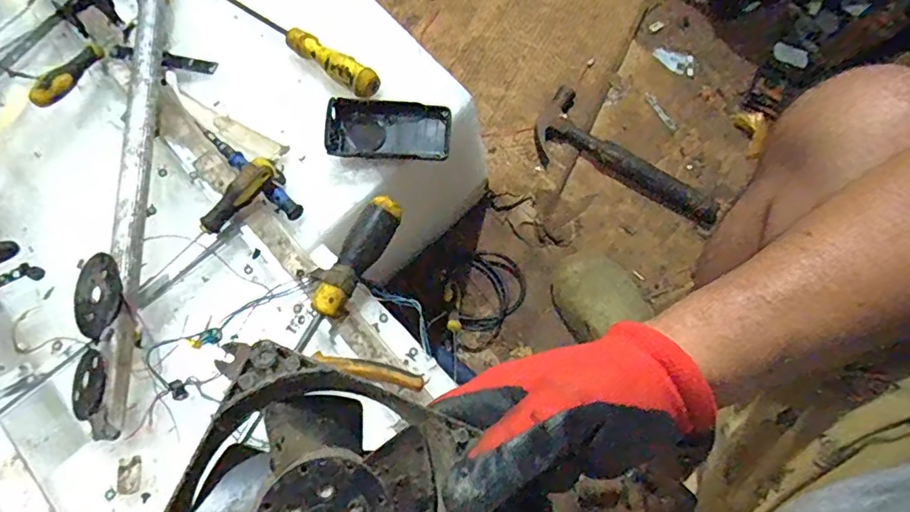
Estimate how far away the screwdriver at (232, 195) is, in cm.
50.1
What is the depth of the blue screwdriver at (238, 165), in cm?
54.2
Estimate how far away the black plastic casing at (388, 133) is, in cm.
53.1
